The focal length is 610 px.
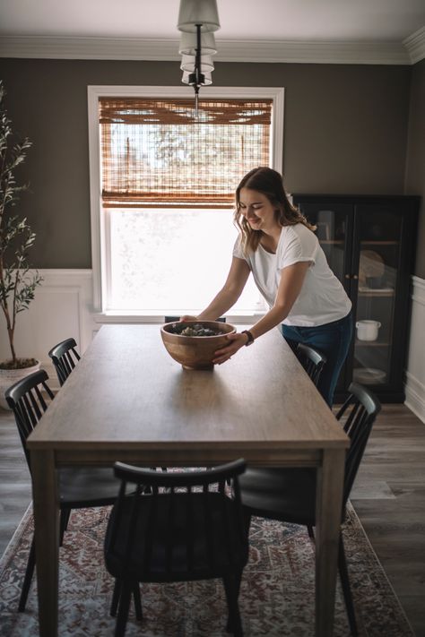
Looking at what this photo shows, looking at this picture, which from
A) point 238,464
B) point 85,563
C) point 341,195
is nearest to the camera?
point 238,464

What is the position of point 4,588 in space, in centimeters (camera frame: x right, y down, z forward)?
(-75, 98, 222)

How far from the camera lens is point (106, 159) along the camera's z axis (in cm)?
423

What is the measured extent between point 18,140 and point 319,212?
6.94 ft

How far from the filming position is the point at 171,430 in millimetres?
1701

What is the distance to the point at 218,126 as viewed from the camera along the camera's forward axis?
166 inches

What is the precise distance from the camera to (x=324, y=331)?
2652 mm

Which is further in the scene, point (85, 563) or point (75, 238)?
point (75, 238)

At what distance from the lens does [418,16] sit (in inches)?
137

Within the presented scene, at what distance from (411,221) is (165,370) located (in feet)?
8.06

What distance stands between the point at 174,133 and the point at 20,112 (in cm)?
106

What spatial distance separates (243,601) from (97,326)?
266cm

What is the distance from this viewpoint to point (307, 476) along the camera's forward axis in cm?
212

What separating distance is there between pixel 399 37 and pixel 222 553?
3515mm

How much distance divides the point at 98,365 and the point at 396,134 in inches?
116

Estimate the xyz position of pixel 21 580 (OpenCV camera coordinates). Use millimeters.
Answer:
(-703, 966, 2262)

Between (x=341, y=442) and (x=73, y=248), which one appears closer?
(x=341, y=442)

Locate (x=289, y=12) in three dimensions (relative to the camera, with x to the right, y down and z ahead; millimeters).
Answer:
(430, -1713, 3434)

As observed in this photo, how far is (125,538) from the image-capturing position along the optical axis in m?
1.75

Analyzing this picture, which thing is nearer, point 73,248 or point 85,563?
point 85,563

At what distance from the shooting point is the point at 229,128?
4.22 m

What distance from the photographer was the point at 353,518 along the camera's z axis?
8.97ft

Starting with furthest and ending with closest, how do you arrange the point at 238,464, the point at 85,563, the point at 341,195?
the point at 341,195
the point at 85,563
the point at 238,464
